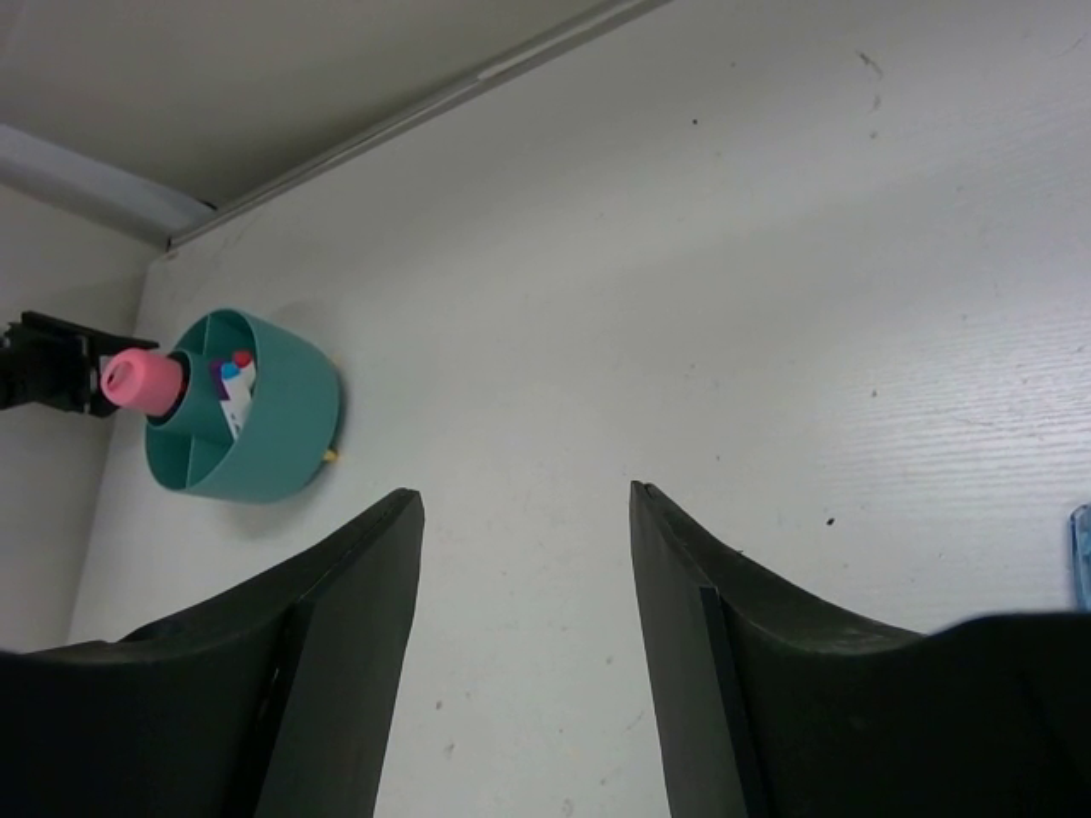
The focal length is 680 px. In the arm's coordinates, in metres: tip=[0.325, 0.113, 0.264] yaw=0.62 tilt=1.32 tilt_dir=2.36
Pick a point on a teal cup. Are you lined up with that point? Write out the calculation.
Teal cup: pixel (285, 438)
Spot straight below the gripper: (801, 604)
Error right in the picture: about -0.344 m
Error up in the picture: about 0.139 m
Picture right, in the arm's axes = (cos(yaw), sin(yaw)) = (cos(0.62), sin(0.62)) = (0.814, 0.581)
Picture up, in the arm's axes = (-sin(yaw), cos(yaw)) = (-0.581, 0.814)
Move = error right * picture right + error up * picture up = -0.344 * (0.814, 0.581) + 0.139 * (-0.581, 0.814) = (-0.361, -0.087) m
Goal = tip + move = (0.325, 0.113) + (-0.361, -0.087) = (-0.036, 0.026) m
Length of the move = sqrt((-0.361)^2 + (-0.087)^2) = 0.371 m
Lined up (within 0.02 m)? 0.371 >= 0.02, so no
